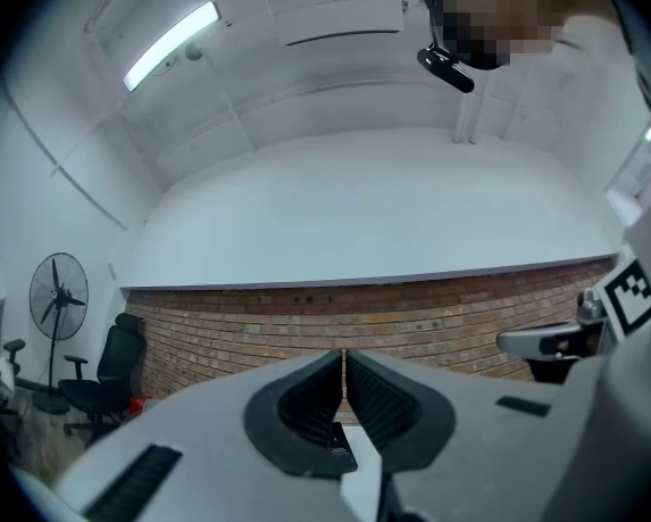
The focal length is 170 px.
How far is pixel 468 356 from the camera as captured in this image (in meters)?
0.586

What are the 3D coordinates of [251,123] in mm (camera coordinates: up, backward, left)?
(1472, -1496, 819)

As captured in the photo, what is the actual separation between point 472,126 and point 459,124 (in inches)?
6.78

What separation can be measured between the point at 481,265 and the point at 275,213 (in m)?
1.246

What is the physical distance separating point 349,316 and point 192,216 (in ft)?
5.448

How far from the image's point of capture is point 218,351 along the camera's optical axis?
2.882 ft

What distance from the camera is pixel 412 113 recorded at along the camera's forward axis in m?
1.264

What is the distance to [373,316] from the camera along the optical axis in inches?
31.54

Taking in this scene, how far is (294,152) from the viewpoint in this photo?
4.933ft

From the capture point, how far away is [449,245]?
74.5cm

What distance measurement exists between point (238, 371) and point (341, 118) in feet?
7.325

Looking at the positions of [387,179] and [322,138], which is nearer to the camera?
[387,179]

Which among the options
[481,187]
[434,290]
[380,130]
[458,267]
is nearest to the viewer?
[458,267]

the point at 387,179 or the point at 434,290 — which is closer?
the point at 434,290

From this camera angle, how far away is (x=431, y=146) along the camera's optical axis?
3.884 ft

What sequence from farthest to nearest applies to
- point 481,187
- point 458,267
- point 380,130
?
1. point 380,130
2. point 481,187
3. point 458,267

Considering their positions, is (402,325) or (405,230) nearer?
(402,325)

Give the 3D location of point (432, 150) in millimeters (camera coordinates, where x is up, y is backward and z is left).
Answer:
(951, -1146, -888)

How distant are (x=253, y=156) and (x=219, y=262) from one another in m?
1.353

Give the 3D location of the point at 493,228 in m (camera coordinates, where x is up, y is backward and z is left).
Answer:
(0.200, -0.723, -0.973)

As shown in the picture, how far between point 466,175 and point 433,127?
89.0cm

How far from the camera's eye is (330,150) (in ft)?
4.555

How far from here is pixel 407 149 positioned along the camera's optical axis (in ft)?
3.941
